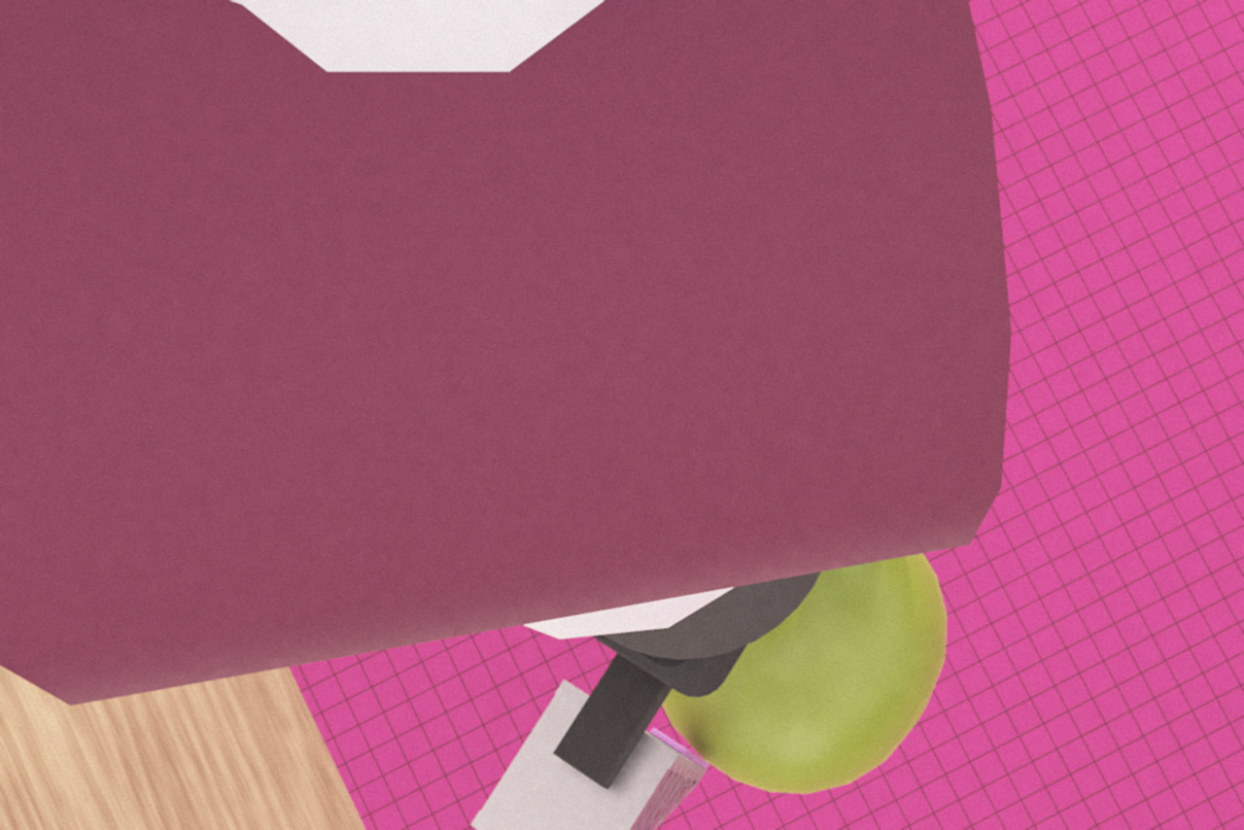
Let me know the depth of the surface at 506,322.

16.1cm.

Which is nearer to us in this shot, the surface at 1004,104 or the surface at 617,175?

The surface at 617,175.

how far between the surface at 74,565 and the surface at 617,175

6.5cm.

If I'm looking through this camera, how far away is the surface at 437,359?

16.2cm.

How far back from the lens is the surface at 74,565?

16.9cm.

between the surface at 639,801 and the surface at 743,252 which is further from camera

The surface at 639,801.

